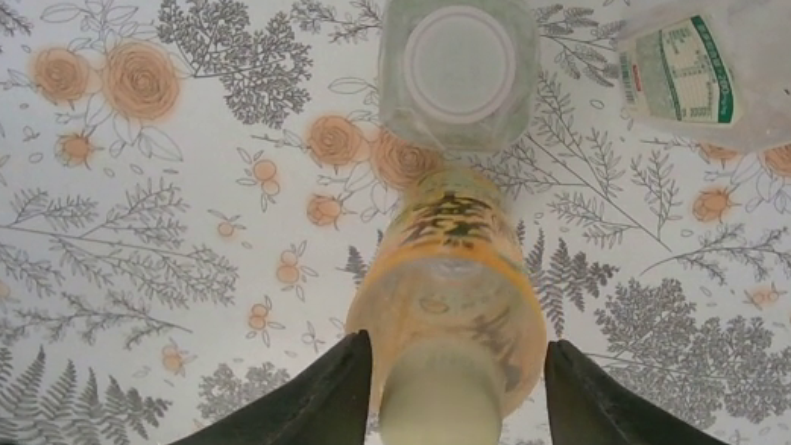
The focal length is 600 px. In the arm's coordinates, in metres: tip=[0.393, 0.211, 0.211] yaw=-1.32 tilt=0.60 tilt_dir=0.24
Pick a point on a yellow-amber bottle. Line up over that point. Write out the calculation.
Yellow-amber bottle: pixel (450, 274)
Going straight down, the gripper lands at: (457, 347)
Gap right in the image ≈ -0.002 m
Gap up in the image ≈ 0.014 m
Image right, in the arm's axes = (cos(yaw), sin(yaw)) = (cos(-1.32), sin(-1.32)) = (0.248, -0.969)
Image up, in the arm's axes = (-sin(yaw), cos(yaw)) = (0.969, 0.248)
Move = gap right × image right + gap up × image up = -0.002 × (0.248, -0.969) + 0.014 × (0.969, 0.248) = (0.013, 0.005) m
Target = tip + move = (0.393, 0.211) + (0.013, 0.005) = (0.406, 0.216) m
Length of the move = √(0.013² + 0.005²) = 0.014 m
Lined up already (within 0.02 m)? 0.014 < 0.02, so yes
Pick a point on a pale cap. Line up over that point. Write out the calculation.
Pale cap: pixel (439, 422)
Going straight down, the gripper lands at: (457, 347)
Gap right in the image ≈ -0.004 m
Gap up in the image ≈ -0.011 m
Image right, in the arm's axes = (cos(yaw), sin(yaw)) = (cos(-1.32), sin(-1.32)) = (0.248, -0.969)
Image up, in the arm's axes = (-sin(yaw), cos(yaw)) = (0.969, 0.248)
Move = gap right × image right + gap up × image up = -0.004 × (0.248, -0.969) + (-0.011) × (0.969, 0.248) = (-0.012, 0.001) m
Target = tip + move = (0.393, 0.211) + (-0.012, 0.001) = (0.381, 0.212) m
Length of the move = √((-0.012)² + 0.001²) = 0.012 m
Lined up already (within 0.02 m)? 0.012 < 0.02, so yes
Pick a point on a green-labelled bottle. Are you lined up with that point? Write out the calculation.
Green-labelled bottle: pixel (765, 55)
Going straight down, the gripper lands at: (457, 347)
Gap right in the image ≈ 0.086 m
Gap up in the image ≈ 0.072 m
Image right, in the arm's axes = (cos(yaw), sin(yaw)) = (cos(-1.32), sin(-1.32)) = (0.248, -0.969)
Image up, in the arm's axes = (-sin(yaw), cos(yaw)) = (0.969, 0.248)
Move = gap right × image right + gap up × image up = 0.086 × (0.248, -0.969) + 0.072 × (0.969, 0.248) = (0.091, -0.065) m
Target = tip + move = (0.393, 0.211) + (0.091, -0.065) = (0.484, 0.146) m
Length of the move = √(0.091² + (-0.065)²) = 0.112 m
Lined up (within 0.02 m)? 0.112 ≥ 0.02, so no
